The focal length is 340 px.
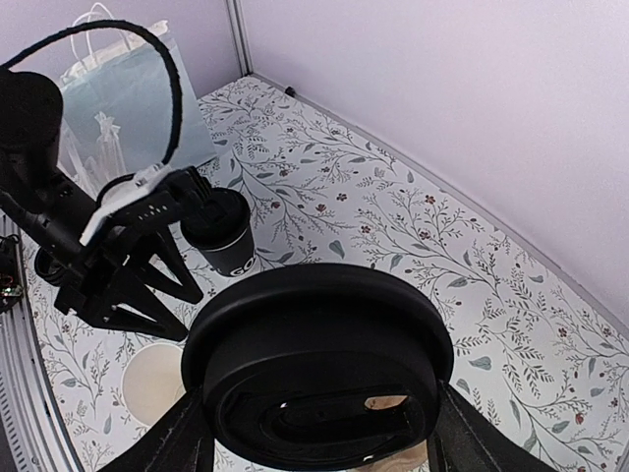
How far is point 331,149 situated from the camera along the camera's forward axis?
0.613 m

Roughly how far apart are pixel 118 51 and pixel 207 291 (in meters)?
0.388

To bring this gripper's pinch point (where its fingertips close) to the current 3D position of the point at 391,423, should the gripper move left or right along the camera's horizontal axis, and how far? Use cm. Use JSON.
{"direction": "right", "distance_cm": 2.2}

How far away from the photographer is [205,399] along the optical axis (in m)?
0.080

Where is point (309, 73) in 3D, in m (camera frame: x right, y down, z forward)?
(-0.015, -0.357, 0.688)

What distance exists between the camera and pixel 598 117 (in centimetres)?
28.5

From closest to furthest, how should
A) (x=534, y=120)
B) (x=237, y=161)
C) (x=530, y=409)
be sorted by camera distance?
(x=530, y=409)
(x=534, y=120)
(x=237, y=161)

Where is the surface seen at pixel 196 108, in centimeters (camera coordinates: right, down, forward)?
(-20.7, -21.6, 52.7)

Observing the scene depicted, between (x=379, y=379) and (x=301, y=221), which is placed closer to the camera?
(x=379, y=379)

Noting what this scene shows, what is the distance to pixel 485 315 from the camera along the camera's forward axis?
1.332 ft

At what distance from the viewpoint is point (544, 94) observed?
0.330 meters

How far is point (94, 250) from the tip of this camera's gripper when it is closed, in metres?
0.183

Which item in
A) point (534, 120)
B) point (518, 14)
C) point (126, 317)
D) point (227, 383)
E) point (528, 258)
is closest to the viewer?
point (227, 383)

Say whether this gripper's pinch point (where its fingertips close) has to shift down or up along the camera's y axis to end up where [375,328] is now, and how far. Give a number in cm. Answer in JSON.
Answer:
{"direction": "up", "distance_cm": 2.8}

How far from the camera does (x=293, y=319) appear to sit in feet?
0.267

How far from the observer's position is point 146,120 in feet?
1.611

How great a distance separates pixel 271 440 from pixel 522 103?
46.2 cm

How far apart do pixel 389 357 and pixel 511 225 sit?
51.6 centimetres

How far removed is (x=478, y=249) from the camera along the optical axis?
46.7 centimetres

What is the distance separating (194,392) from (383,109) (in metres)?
0.589

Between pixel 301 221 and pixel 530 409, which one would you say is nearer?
pixel 530 409

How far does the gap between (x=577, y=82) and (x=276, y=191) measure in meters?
0.478

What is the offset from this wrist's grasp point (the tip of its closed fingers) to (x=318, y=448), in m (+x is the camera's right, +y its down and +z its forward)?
(0.000, 0.018, 0.001)

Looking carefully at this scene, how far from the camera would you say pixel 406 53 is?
0.464m

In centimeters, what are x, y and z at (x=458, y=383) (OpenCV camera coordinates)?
(17.4, 18.4, 35.7)

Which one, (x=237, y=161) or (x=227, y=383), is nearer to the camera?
(x=227, y=383)

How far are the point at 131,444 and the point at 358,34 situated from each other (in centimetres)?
71.5
